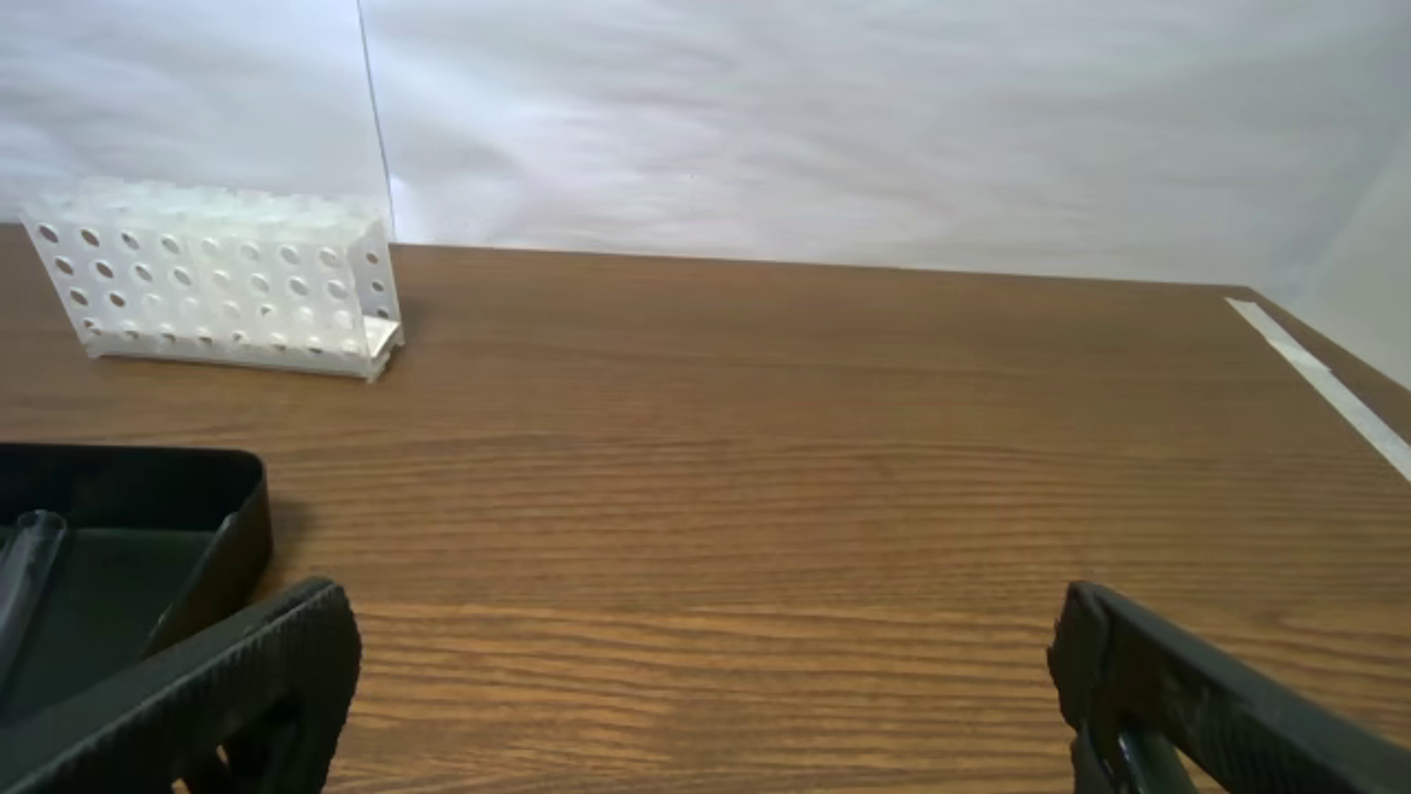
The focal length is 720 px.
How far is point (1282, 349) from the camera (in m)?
0.565
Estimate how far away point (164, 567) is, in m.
0.309
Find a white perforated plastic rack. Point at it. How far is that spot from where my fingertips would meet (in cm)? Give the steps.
Where the fingertips would meet: at (704, 626), depth: about 9.9 cm
White perforated plastic rack: at (208, 274), depth: about 42.4 cm
Ahead = object depth - fingertip depth = 42.4 - 9.9 = 32.5 cm
Right of the fingertips: about -29.2 cm
Down from the fingertips: about -10.7 cm
Straight-line distance = sqrt(ahead^2 + right^2 + down^2) = sqrt(32.5^2 + (-29.2)^2 + (-10.7)^2) = 45.0 cm
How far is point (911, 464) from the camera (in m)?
0.409
